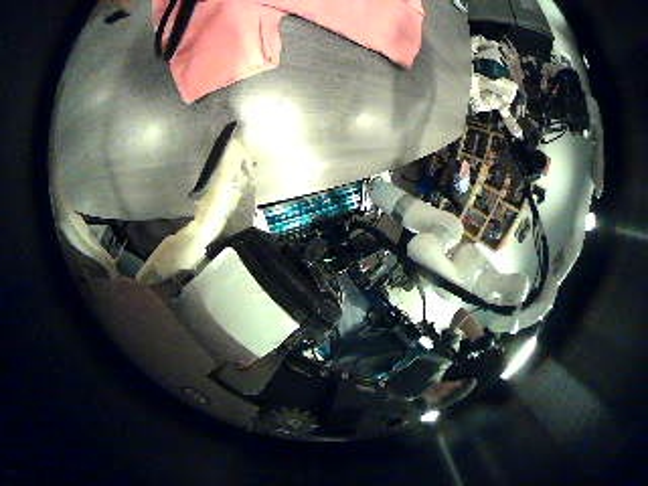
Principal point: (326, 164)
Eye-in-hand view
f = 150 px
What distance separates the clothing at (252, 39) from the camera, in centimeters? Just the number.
16
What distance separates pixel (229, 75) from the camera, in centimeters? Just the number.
17
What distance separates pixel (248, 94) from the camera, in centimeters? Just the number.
20
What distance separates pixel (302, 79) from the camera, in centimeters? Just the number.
23
